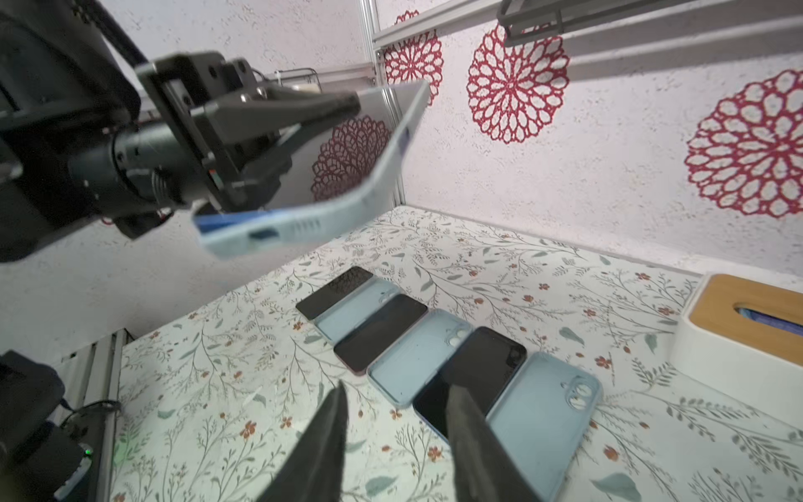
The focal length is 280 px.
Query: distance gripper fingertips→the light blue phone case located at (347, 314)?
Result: ~401 mm
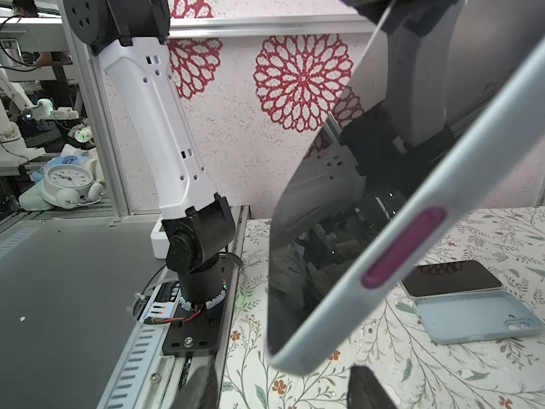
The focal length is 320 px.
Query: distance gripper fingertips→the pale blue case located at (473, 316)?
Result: ~440 mm
